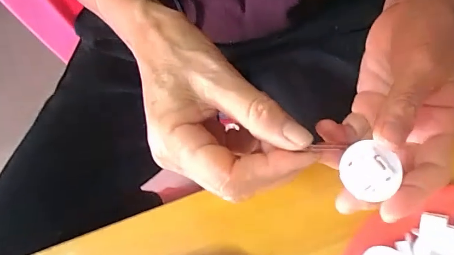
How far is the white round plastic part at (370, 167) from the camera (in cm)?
19.9
